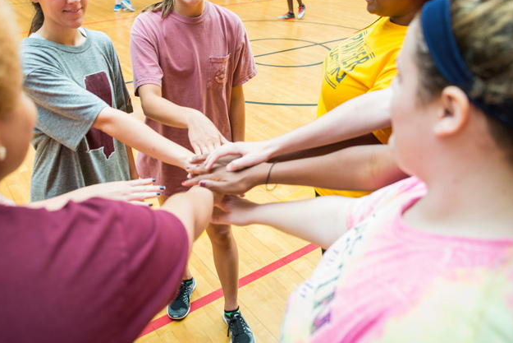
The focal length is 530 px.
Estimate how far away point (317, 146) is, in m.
1.13
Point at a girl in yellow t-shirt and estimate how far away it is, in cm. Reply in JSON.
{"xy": [396, 4], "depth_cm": 126.3}
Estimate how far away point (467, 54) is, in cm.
66.8
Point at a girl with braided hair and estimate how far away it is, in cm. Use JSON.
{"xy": [355, 76], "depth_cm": 123.2}
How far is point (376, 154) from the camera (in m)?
1.03
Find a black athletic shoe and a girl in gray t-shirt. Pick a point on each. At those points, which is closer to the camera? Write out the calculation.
Black athletic shoe: pixel (181, 300), depth: about 181.3 cm
Girl in gray t-shirt: pixel (77, 85), depth: about 135.9 cm
Compare the depths: 135.9 < 181.3
Closer: girl in gray t-shirt
